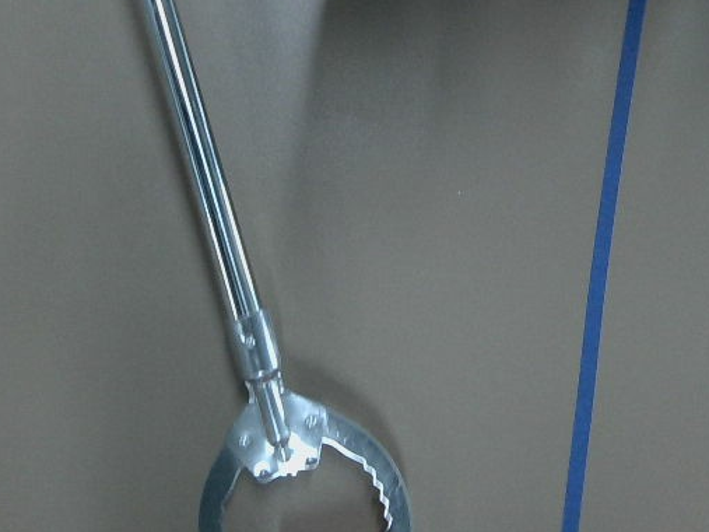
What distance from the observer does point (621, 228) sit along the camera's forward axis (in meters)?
0.385

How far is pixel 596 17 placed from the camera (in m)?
0.388

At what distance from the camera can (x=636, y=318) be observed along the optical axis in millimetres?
384

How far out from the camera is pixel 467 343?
37.6 cm

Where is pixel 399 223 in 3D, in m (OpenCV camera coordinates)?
(0.026, -0.025, 0.375)

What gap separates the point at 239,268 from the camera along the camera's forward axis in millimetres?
365

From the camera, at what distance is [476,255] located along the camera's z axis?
378mm

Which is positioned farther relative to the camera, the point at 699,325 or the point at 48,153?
the point at 699,325

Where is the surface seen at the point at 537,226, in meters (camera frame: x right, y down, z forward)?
(0.108, -0.024, 0.381)

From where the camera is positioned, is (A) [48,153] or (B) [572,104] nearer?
(A) [48,153]

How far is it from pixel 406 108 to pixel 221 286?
14.9 cm

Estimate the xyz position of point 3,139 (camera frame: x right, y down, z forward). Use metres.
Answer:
(-0.198, -0.071, 0.358)

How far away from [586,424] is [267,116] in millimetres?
257

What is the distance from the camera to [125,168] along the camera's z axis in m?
0.364

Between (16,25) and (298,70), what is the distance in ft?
0.534

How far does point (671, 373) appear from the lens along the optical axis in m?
0.385

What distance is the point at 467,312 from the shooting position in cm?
37.7

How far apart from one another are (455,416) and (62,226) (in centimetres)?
24.7

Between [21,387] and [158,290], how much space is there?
0.091 metres

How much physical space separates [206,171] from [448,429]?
202mm

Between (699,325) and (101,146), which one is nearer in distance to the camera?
(101,146)
